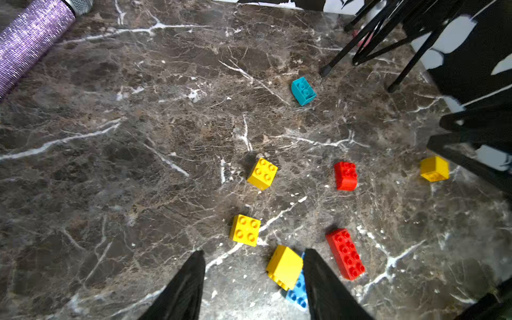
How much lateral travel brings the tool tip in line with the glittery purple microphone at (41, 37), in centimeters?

31.2cm left.

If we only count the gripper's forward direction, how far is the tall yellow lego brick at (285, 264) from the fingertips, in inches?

About 3.6in along the axis.

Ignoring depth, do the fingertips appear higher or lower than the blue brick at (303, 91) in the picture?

In the picture, the fingertips appear lower than the blue brick at (303, 91).

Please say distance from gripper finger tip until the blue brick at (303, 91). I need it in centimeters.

About 34.5cm straight-line.

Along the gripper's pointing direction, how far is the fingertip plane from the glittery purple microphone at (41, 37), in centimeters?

24.9cm or so.

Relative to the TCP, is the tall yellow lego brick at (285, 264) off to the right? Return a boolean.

True

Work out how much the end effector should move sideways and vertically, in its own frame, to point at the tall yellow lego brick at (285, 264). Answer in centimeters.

You'd move 4.6cm right and 14.6cm down.

